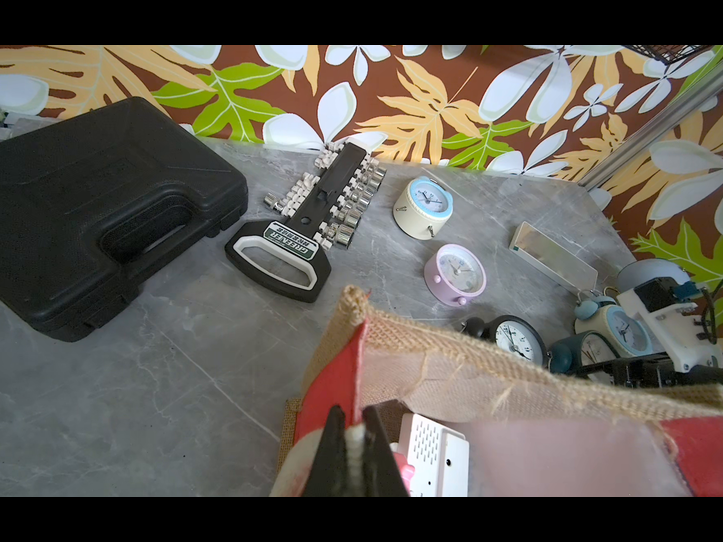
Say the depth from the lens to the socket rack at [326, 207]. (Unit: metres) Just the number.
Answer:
0.410
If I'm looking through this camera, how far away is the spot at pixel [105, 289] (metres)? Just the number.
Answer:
0.237
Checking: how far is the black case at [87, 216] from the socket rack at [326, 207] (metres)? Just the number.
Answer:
0.264
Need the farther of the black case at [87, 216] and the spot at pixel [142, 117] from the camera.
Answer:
spot at pixel [142, 117]
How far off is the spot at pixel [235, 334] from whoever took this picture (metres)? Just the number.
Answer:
0.303
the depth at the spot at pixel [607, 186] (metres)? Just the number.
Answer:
0.753
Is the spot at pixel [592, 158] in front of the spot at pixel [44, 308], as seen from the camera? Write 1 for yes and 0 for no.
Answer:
0
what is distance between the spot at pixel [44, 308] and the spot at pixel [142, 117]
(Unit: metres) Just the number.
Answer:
0.231
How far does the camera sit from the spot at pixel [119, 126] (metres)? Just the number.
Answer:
0.304
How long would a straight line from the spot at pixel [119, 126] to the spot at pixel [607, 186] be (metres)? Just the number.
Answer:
1.034
